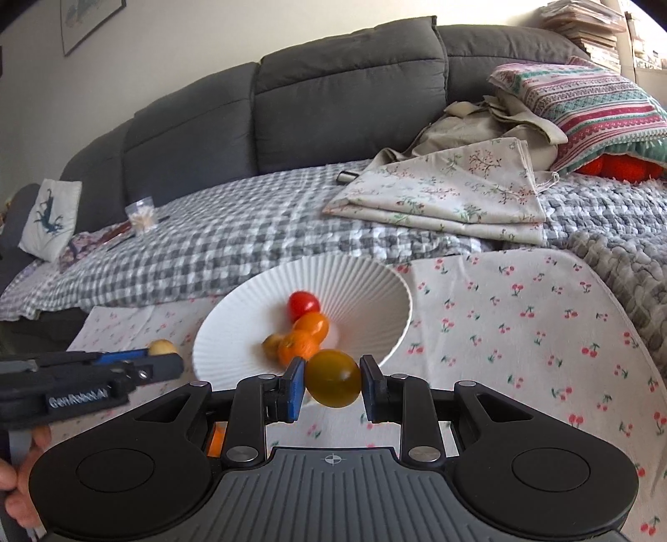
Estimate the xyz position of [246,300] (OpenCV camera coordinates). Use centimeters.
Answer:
(-10.4, 1.4, 35.8)

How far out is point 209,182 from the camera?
90.2cm

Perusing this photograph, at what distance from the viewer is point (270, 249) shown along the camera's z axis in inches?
16.99

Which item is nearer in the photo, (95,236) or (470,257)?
(470,257)

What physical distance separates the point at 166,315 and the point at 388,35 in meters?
0.918

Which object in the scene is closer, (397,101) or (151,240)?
(151,240)

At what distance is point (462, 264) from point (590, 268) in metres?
0.155

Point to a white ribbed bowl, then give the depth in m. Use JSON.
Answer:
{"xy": [354, 279], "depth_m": 0.346}

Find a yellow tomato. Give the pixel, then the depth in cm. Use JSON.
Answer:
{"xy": [334, 377], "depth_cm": 12.7}

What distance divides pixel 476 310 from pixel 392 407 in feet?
0.775

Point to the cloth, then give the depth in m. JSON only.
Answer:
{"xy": [521, 325], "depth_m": 0.254}

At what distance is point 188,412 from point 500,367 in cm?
24.3

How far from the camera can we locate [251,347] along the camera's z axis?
31.4cm

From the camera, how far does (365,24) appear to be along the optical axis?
2.610ft

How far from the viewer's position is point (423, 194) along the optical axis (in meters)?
0.430

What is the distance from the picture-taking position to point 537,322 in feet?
0.811

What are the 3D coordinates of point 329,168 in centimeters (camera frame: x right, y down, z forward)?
(-1.2, -31.5, 77.5)

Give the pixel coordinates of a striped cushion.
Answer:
(584,109)

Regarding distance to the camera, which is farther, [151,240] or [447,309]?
[151,240]

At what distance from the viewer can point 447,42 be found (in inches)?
26.37

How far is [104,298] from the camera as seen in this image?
0.492 metres
